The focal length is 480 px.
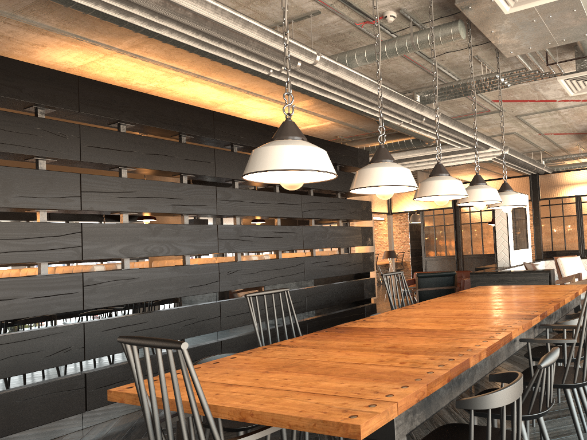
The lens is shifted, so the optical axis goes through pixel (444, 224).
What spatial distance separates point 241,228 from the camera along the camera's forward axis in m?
5.05

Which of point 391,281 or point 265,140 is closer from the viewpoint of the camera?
point 391,281

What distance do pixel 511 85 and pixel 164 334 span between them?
4.09 meters

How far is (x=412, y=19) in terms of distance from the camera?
3.84 m

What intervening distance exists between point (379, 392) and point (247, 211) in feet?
13.6

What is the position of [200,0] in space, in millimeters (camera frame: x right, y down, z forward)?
(-1412, -1294, 2746)

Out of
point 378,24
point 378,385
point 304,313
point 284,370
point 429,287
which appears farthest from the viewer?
point 429,287

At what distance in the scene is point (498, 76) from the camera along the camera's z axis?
15.5ft

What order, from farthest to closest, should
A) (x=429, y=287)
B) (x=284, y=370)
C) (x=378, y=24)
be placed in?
(x=429, y=287) > (x=378, y=24) > (x=284, y=370)

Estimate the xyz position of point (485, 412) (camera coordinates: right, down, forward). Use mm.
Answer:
(193, 871, 2210)

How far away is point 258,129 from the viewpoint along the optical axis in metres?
5.36

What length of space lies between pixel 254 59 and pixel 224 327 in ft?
8.82

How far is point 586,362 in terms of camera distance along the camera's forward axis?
2595 mm

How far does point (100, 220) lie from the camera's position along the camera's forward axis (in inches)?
360

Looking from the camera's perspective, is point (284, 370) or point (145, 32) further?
point (145, 32)

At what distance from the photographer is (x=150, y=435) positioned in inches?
58.7

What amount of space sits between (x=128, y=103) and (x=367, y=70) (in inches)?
85.1

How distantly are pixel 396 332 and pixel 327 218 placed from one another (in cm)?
396

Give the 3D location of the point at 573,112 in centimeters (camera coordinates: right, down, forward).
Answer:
(191, -167, 708)

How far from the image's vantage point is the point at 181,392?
168cm

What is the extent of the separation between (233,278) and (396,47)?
2876 mm

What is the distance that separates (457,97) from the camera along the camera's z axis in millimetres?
5303

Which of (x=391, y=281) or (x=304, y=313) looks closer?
(x=391, y=281)
